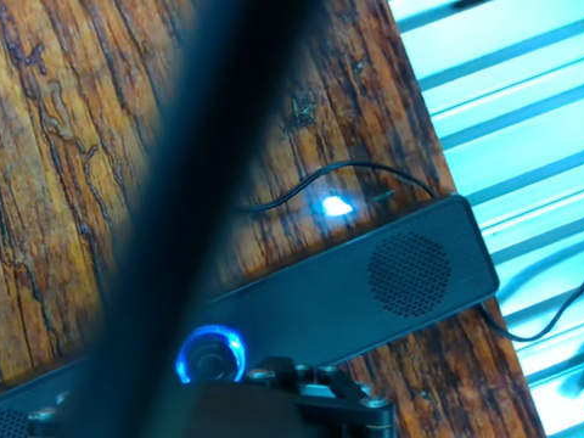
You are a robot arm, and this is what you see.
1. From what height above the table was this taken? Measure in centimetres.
34.6 cm
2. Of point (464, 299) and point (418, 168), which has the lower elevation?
point (418, 168)
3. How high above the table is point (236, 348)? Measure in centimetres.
5.8 cm
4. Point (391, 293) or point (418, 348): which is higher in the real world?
point (391, 293)
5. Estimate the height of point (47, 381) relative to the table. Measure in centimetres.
4.0 cm
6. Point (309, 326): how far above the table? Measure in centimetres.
5.2 cm
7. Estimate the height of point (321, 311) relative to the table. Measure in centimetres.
5.3 cm
